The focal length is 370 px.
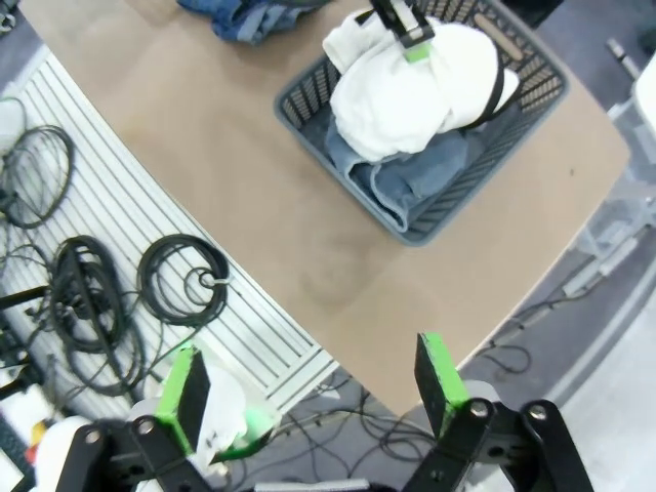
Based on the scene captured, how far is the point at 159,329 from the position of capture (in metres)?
0.663

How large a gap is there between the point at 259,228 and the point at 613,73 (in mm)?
1911

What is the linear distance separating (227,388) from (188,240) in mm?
279

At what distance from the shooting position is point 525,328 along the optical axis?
1390 millimetres

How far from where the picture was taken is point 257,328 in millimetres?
656

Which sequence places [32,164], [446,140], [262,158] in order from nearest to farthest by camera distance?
1. [446,140]
2. [262,158]
3. [32,164]

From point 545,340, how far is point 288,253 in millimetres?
1378

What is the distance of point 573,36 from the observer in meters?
1.290

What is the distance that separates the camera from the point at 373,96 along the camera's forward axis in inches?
13.53

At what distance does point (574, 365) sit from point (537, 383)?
20.9 centimetres

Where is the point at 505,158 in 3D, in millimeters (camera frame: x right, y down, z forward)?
(192, -104, 364)

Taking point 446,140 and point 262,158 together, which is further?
point 262,158

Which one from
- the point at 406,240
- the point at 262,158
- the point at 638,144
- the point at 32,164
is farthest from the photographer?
the point at 638,144

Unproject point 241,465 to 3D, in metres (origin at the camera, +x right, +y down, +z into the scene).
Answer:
(-0.386, 0.937, 1.444)

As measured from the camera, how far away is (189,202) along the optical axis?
1.656 ft

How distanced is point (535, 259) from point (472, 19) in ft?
1.159

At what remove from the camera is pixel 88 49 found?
1.627 feet

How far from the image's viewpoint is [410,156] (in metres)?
0.466

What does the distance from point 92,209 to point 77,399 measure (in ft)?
1.438

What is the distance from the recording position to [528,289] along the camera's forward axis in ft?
1.624

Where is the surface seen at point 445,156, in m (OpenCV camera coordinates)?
(0.154, -0.129, 0.465)

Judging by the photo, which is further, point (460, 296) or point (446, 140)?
point (460, 296)
